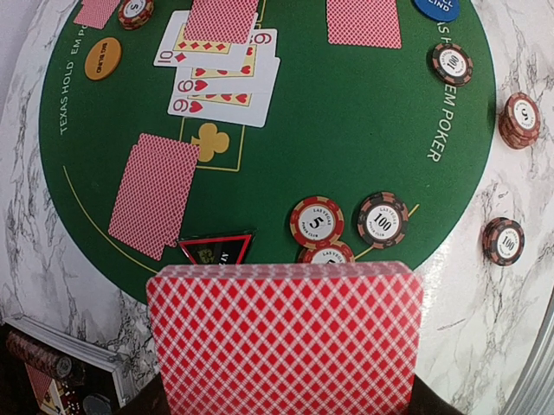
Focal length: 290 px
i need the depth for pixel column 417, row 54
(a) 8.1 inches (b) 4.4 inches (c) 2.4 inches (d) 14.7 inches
(a) 8.1 inches

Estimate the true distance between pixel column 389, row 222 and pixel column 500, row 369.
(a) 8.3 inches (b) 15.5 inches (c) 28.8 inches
(a) 8.3 inches

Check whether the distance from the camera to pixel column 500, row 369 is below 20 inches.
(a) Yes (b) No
(a) Yes

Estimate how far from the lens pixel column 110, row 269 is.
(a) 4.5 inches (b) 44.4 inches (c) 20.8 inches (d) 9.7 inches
(d) 9.7 inches

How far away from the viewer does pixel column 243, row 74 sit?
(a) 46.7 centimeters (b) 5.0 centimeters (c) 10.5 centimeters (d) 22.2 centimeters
(d) 22.2 centimeters

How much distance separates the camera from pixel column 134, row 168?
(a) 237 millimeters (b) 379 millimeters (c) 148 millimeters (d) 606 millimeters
(a) 237 millimeters

